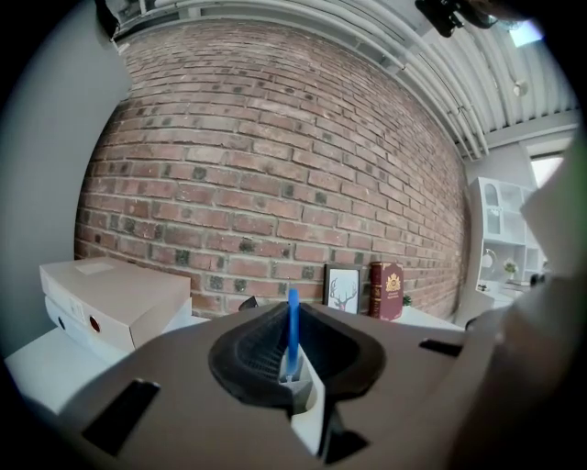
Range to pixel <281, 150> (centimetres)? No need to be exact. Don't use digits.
thirty-nine centimetres
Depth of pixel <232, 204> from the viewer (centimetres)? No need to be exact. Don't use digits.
thirty-five centimetres
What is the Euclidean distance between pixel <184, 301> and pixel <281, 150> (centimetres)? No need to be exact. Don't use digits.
fifty-one centimetres
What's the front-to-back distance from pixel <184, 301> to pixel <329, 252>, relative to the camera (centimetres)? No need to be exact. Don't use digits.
fifteen centimetres
